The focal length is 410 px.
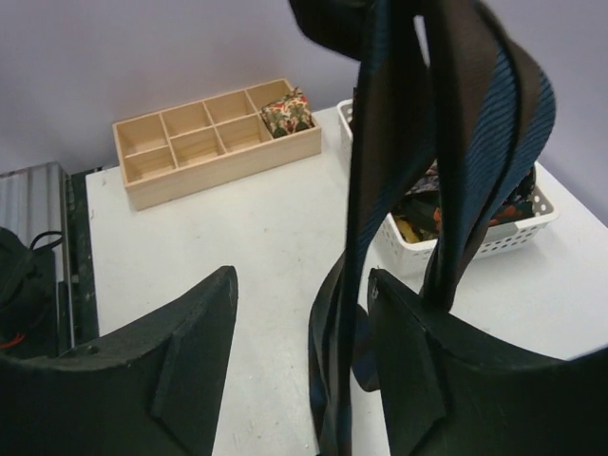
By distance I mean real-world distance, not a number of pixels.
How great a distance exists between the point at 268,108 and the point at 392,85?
1.948 feet

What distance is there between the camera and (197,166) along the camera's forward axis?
2.031 ft

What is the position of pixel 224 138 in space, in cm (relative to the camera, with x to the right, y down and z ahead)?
(-13.3, -15.1, 69.5)

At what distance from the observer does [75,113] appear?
659 millimetres

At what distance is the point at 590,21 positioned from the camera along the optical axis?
0.519 metres

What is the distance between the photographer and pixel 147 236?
1.996ft

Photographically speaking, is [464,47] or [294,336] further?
[294,336]

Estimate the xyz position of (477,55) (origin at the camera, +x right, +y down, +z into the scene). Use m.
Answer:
(0.037, -0.036, 0.086)

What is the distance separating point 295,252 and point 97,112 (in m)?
0.405

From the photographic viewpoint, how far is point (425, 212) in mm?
512

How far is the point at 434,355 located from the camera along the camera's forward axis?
0.075 m

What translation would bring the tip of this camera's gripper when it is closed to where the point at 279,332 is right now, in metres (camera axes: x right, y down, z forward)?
(-0.029, 0.111, 0.358)

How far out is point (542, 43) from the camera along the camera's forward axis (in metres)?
0.594

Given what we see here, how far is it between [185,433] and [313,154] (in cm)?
63.2

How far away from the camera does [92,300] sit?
0.548 metres

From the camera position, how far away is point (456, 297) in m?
0.527

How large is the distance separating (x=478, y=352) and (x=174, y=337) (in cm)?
5.9

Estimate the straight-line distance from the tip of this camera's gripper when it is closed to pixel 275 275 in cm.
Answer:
41.2

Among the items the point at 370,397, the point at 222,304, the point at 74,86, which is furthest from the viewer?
the point at 74,86

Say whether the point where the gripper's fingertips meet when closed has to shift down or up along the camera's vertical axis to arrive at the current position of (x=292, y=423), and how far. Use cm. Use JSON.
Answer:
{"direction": "down", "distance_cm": 19.2}

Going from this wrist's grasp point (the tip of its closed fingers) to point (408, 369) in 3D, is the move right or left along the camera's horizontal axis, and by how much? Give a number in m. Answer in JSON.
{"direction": "right", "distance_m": 0.024}

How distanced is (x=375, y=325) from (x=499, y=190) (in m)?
0.055

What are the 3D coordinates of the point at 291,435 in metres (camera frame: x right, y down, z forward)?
(-0.013, 0.220, 0.436)

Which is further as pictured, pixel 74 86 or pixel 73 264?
pixel 74 86

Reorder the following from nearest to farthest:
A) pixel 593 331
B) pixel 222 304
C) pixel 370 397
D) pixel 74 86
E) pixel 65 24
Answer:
1. pixel 222 304
2. pixel 370 397
3. pixel 593 331
4. pixel 65 24
5. pixel 74 86

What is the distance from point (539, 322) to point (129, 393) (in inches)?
21.64
